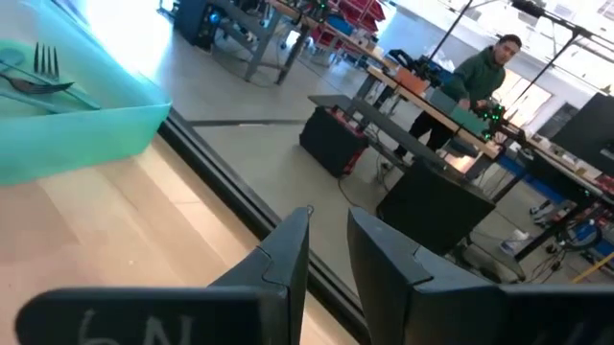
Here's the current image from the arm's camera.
L/R of the teal tray near (x=52, y=143) w.r.t. gripper: Left
the teal tray near (x=52, y=143) along-axis distance ahead of gripper: 13.4 centimetres
